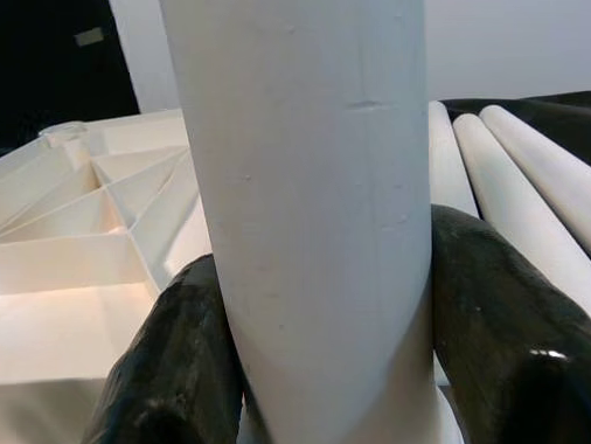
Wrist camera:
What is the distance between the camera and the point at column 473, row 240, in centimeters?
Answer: 7.3 centimeters.
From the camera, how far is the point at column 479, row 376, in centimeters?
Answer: 6.6 centimeters.
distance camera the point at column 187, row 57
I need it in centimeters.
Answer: 5.9 centimeters.
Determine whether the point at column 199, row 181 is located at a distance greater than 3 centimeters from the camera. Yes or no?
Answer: Yes.
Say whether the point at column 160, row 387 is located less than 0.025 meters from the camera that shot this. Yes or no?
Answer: No.
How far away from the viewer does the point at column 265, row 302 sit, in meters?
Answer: 0.068 meters.
